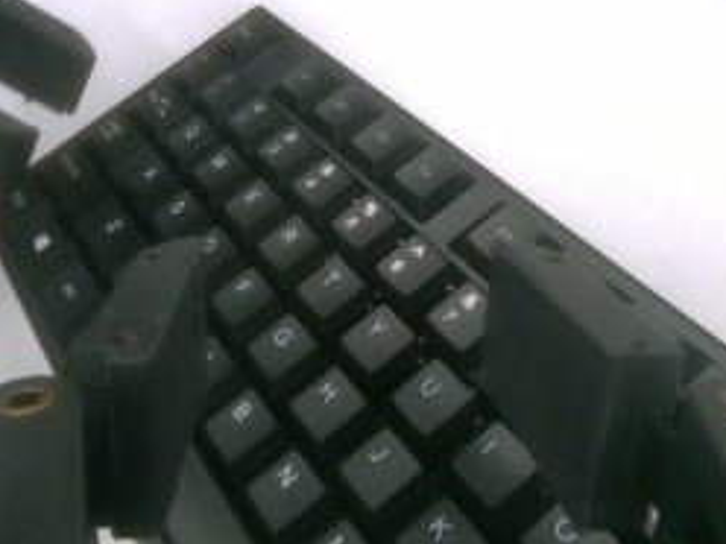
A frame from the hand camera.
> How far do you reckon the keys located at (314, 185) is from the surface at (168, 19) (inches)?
~5.6 in
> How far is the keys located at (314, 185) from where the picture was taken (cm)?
~18.0 cm
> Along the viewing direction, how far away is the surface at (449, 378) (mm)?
~147 mm
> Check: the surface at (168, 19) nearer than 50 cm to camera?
Yep
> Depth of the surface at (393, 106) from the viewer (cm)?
~19.4 cm
